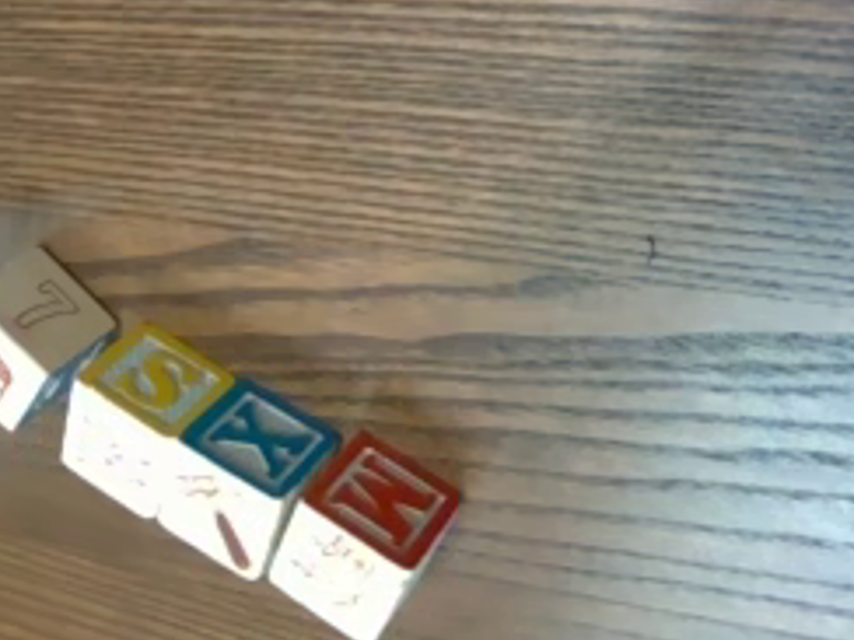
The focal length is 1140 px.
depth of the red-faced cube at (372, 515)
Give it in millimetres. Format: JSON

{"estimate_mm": 254}

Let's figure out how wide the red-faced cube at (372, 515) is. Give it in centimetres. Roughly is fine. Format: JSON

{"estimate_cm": 3}

